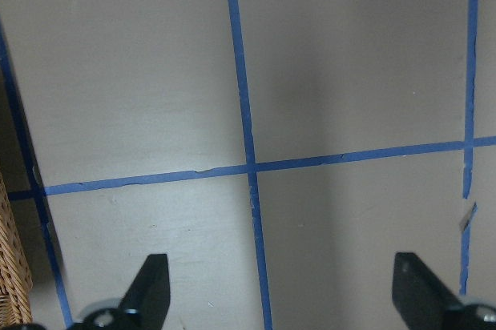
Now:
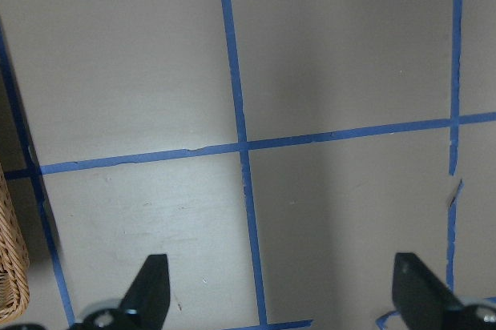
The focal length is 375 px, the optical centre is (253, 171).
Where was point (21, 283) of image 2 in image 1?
[23, 308]
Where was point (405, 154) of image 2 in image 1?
[417, 177]
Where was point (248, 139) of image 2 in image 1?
[257, 161]
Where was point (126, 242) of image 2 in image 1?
[130, 264]
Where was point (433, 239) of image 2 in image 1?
[445, 263]
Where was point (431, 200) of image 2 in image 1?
[444, 224]
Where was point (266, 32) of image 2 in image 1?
[276, 53]
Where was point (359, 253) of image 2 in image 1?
[369, 277]
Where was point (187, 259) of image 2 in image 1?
[192, 281]
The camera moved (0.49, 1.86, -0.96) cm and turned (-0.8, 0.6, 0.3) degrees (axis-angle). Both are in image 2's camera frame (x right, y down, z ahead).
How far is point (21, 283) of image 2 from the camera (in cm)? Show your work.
Match in image 1: (23, 308)
Lens distortion: small
Corrected for the turn = (23, 308) rotated by (0.8, -0.6, -0.3) degrees = (19, 304)
Disparity in y = 304 - 283 = 21 px
Pixels from centre = 304 - 171 = 133 px
Depth = (focal length * move down - pixels from centre * move ahead) / disparity = (375 * 1.86 - 133 * (-0.96)) / 21 = (697.5 - (-127.68)) / 21 = 825.18 / 21 = 39.3 cm
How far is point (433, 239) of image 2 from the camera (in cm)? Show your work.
Match in image 1: (445, 263)
Lens distortion: small
Corrected for the turn = (445, 263) rotated by (0.8, -0.6, -0.3) degrees = (440, 256)
Disparity in y = 256 - 239 = 17 px
Pixels from centre = 256 - 171 = 85 px
Depth = (focal length * move down - pixels from centre * move ahead) / disparity = (375 * 1.86 - 85 * (-0.96)) / 17 = (697.5 - (-81.6)) / 17 = 779.1 / 17 = 45.8 cm
